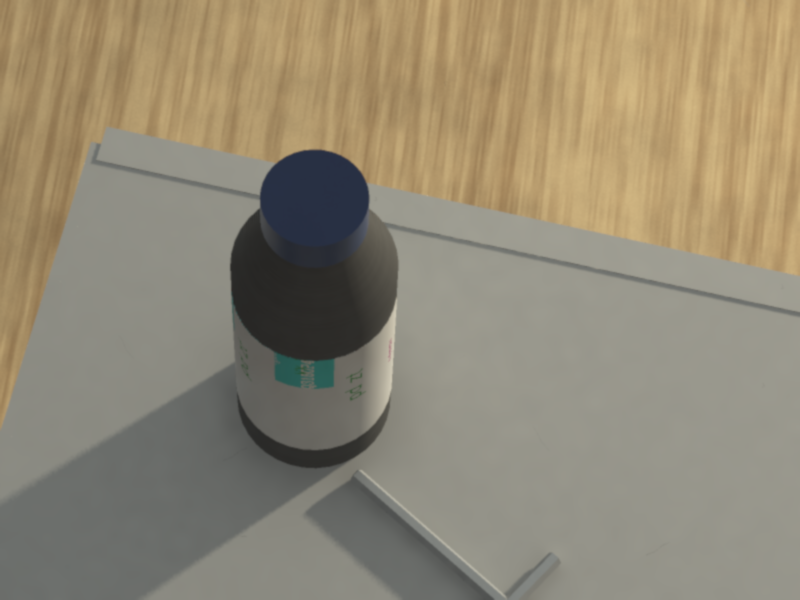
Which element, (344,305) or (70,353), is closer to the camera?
(344,305)

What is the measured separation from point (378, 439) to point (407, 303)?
1.90 inches

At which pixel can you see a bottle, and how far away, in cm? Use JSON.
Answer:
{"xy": [314, 313], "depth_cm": 82.1}

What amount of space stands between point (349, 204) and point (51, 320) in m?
0.167

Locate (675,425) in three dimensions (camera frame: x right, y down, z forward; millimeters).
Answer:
(87, 39, 922)

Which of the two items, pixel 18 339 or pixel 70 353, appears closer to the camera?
pixel 70 353

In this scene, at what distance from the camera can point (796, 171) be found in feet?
5.085

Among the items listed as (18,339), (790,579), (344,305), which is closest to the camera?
(344,305)

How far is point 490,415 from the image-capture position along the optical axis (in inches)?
36.31

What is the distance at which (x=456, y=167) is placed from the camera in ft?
5.069

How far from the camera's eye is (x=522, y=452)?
91.7cm

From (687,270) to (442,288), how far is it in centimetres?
7.9

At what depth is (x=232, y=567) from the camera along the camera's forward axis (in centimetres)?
89.8

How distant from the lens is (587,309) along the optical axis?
939 millimetres

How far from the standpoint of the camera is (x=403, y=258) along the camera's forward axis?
945 mm

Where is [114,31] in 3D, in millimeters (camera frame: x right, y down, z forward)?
(-153, -144, 1575)

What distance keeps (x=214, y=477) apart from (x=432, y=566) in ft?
0.241

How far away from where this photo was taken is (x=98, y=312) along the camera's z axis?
934mm
